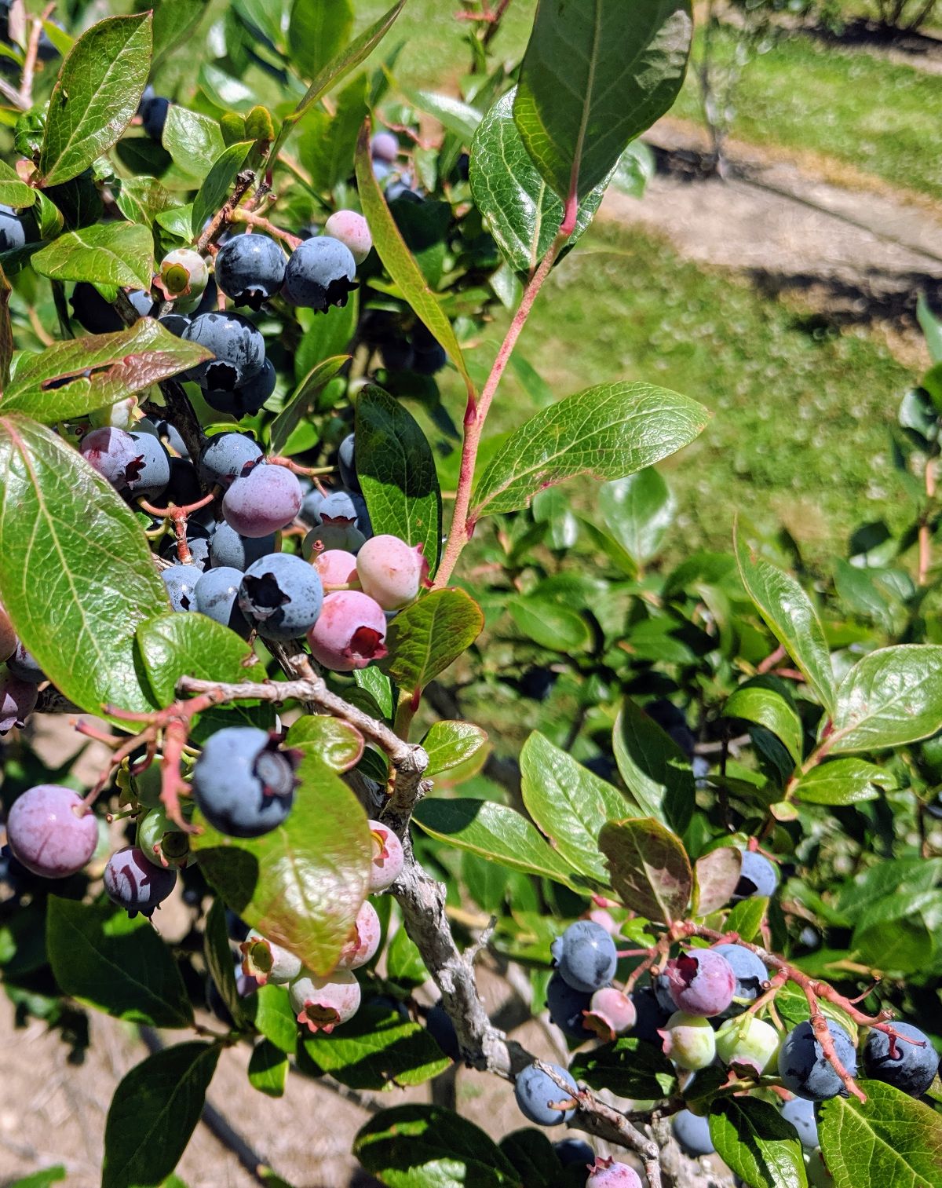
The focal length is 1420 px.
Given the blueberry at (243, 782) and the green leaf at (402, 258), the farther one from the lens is the green leaf.
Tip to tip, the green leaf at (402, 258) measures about 5 centimetres.
